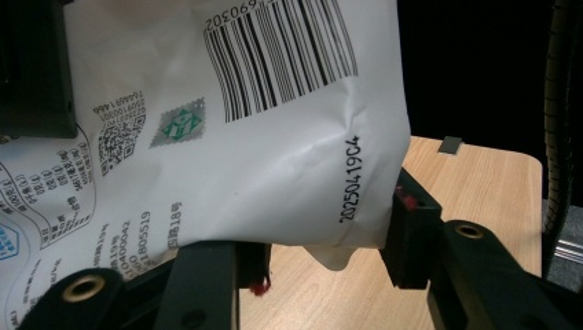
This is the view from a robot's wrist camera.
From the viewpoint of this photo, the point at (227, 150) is 71 mm away.
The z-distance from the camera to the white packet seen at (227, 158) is 70 mm.
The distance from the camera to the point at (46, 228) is 85 mm.
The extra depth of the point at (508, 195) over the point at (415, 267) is 204 mm.
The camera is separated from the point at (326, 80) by 64 mm.
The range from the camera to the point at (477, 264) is 60 mm.
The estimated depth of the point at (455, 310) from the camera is 67 mm.
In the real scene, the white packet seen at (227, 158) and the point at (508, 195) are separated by 303 mm, point to point.
